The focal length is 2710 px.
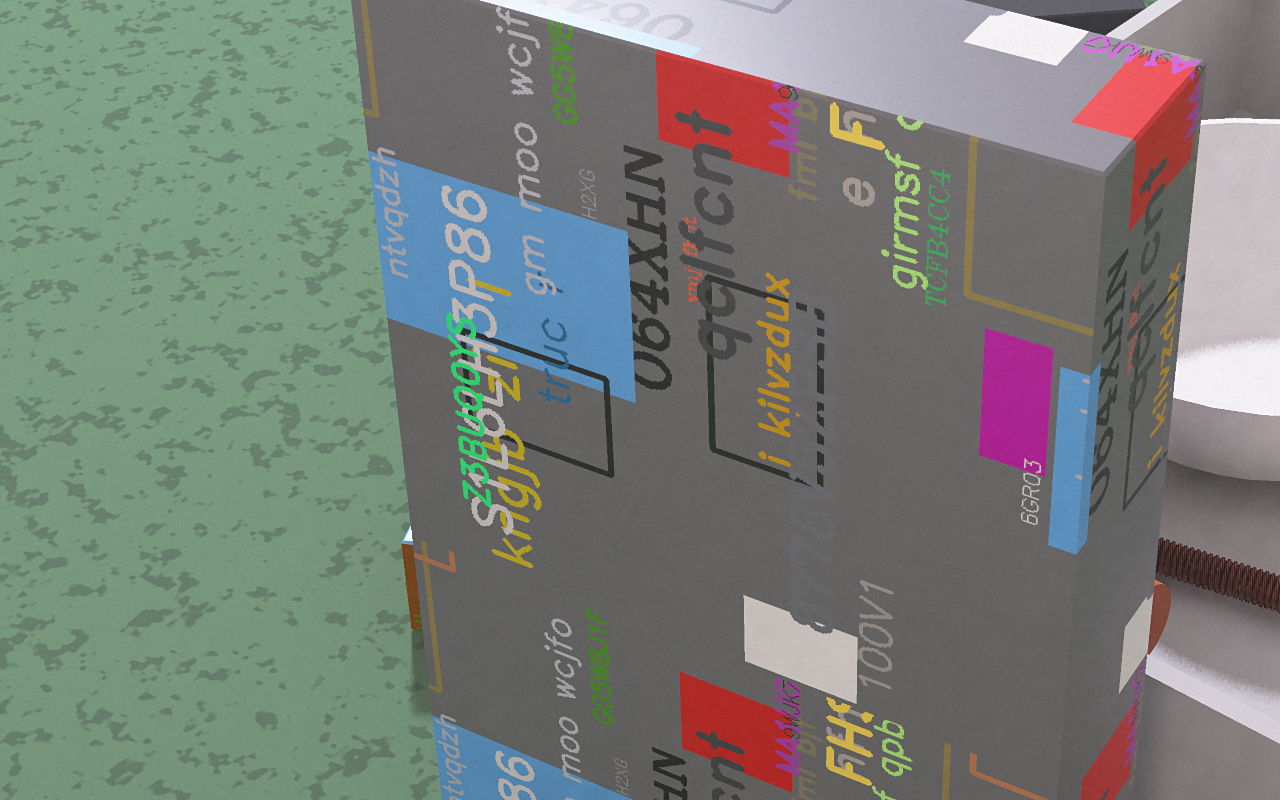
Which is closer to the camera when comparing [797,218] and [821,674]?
[797,218]

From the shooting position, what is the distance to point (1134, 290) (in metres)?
0.57

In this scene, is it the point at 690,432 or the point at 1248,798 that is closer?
the point at 690,432

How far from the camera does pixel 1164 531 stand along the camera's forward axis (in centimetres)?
88.7

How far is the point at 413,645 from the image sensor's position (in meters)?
0.86

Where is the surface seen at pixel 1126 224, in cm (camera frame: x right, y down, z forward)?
(10.0, -3.6, 55.7)

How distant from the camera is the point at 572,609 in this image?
0.70 metres

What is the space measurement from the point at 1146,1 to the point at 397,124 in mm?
615

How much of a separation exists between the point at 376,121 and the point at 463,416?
8.3 cm

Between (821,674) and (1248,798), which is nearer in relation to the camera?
(821,674)

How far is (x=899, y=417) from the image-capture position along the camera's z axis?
0.60 m

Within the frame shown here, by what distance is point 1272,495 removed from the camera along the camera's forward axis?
2.952 feet

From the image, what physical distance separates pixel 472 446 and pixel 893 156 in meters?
0.17

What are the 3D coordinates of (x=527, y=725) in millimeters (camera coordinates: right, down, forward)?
(-31, 89, 738)

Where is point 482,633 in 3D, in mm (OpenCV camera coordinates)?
(-42, 63, 727)

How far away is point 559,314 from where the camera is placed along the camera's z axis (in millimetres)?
644

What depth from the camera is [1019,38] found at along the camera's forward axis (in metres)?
0.58

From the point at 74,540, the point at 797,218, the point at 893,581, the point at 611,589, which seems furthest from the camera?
the point at 74,540

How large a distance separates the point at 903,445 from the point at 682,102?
0.09m

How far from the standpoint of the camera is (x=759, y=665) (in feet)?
2.21

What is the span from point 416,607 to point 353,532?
5.8 cm

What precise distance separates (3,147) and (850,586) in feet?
1.93

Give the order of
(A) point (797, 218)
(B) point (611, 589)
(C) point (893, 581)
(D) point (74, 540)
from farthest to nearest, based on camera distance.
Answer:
(D) point (74, 540)
(B) point (611, 589)
(C) point (893, 581)
(A) point (797, 218)
